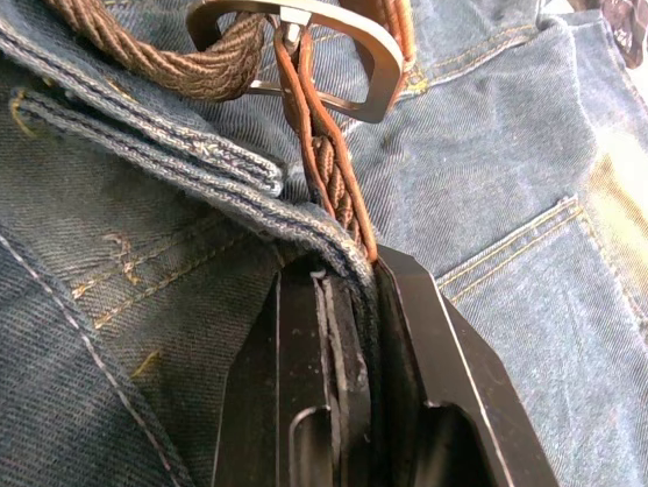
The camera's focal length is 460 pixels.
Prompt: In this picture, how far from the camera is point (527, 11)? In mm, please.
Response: 269

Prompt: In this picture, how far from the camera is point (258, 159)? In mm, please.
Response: 86

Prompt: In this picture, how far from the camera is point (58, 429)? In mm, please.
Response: 78

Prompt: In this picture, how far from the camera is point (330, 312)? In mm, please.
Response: 71

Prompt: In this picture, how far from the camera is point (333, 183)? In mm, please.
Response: 83

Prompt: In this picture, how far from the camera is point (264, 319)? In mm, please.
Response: 68

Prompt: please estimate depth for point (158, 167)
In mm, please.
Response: 82

